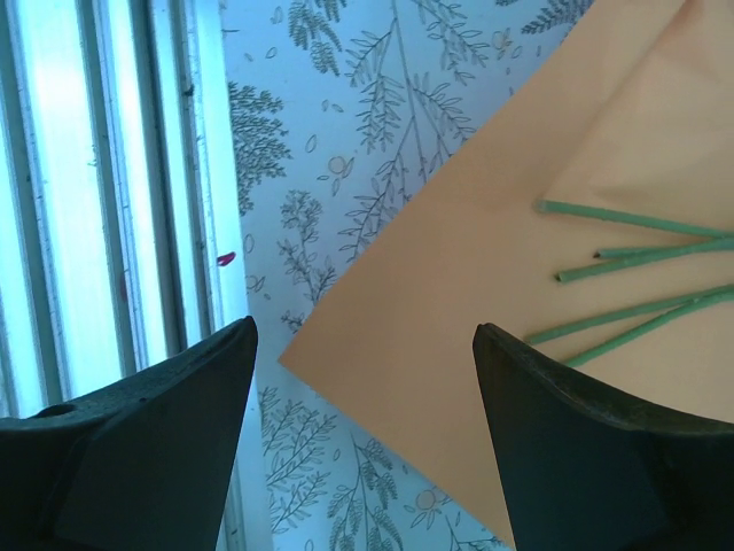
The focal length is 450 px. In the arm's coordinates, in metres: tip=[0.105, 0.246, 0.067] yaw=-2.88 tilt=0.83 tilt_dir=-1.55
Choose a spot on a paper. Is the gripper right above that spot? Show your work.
Paper: pixel (621, 125)
Going straight down, the gripper lands at: (333, 307)
Error right in the picture ~ 0.151 m
Error up in the picture ~ 0.091 m
Picture right, in the arm's axes = (cos(yaw), sin(yaw)) = (cos(-2.88), sin(-2.88)) = (-0.966, -0.259)
Picture up, in the arm's axes = (-sin(yaw), cos(yaw)) = (0.259, -0.966)
Move = error right * picture right + error up * picture up = 0.151 * (-0.966, -0.259) + 0.091 * (0.259, -0.966) = (-0.122, -0.127) m
Goal = tip + move = (0.105, 0.246) + (-0.122, -0.127) = (-0.017, 0.119) m
Length of the move = sqrt((-0.122)**2 + (-0.127)**2) = 0.176 m
Lined up (within 0.02 m)? 0.176 >= 0.02, so no
